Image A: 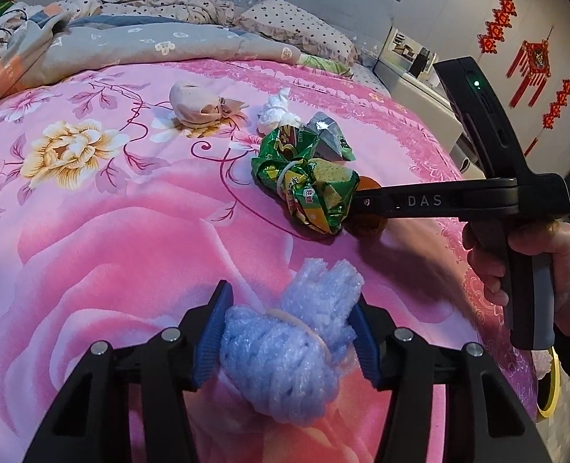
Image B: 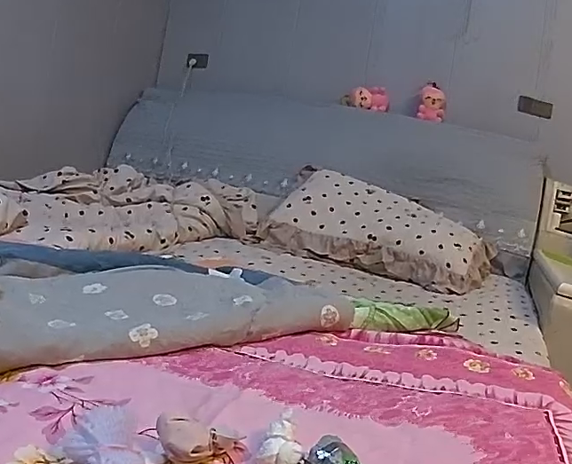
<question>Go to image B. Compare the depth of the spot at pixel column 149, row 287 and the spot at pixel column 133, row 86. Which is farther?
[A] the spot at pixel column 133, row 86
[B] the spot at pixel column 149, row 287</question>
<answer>[A] the spot at pixel column 133, row 86</answer>
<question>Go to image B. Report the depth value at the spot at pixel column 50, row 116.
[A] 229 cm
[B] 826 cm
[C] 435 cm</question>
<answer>[A] 229 cm</answer>
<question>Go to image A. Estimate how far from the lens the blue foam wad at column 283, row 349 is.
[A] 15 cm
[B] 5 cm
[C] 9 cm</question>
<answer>[C] 9 cm</answer>
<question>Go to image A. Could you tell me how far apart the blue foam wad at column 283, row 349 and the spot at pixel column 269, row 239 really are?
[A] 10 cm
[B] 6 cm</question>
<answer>[A] 10 cm</answer>
